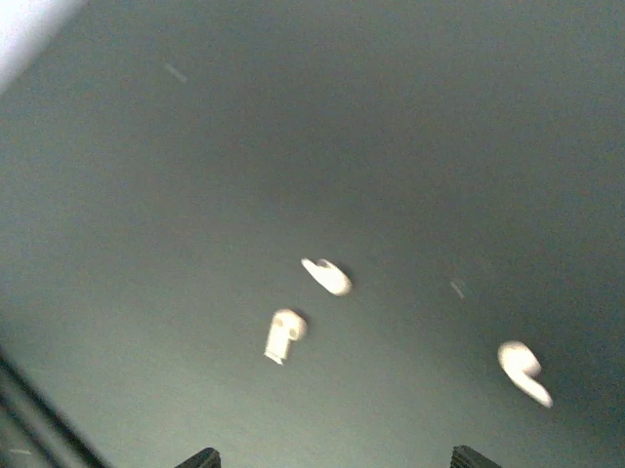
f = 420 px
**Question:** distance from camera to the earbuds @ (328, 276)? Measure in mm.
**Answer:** It's roughly 305 millimetres from the lens.

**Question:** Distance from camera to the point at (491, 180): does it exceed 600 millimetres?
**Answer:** no

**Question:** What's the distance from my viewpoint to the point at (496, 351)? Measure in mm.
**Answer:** Around 254 millimetres.

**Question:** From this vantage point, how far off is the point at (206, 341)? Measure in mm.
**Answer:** Roughly 318 millimetres.

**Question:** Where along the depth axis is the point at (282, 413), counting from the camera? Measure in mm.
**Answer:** Roughly 279 millimetres from the viewpoint.

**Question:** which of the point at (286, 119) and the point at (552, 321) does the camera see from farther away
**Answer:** The point at (286, 119) sits farther back.

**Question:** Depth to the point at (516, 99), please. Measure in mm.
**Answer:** About 324 millimetres.

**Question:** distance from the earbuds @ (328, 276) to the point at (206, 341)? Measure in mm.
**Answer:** It comes to 105 millimetres.

